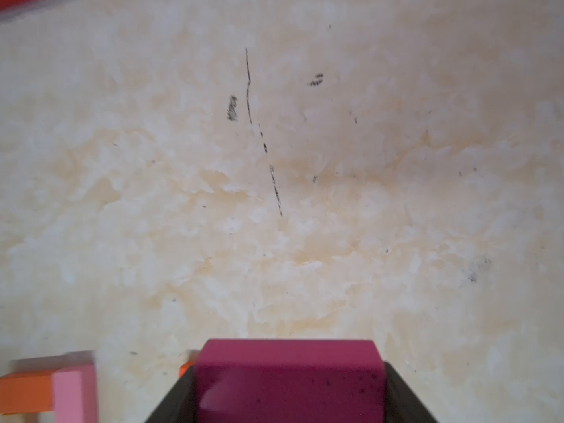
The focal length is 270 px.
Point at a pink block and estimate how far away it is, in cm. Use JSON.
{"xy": [281, 392], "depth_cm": 7.5}
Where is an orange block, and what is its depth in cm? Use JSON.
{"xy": [22, 389], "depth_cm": 24.1}
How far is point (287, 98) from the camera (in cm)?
24.2
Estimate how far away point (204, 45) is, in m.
0.260
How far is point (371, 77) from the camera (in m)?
0.232
